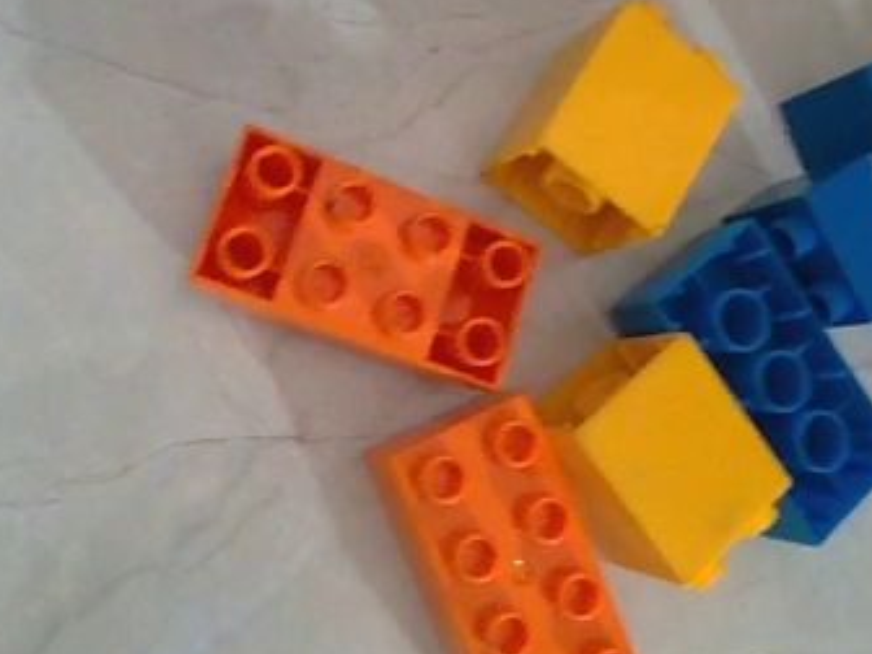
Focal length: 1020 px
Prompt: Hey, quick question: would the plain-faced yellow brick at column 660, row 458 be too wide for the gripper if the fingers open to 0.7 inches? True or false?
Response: true

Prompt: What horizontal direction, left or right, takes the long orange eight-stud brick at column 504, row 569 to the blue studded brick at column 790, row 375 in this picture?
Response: right

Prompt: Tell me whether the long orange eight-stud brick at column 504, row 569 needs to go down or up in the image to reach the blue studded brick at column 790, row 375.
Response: up

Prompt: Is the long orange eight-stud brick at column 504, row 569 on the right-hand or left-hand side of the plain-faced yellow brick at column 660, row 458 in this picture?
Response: left

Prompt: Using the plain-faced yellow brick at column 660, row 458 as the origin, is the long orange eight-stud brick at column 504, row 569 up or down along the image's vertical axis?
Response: down

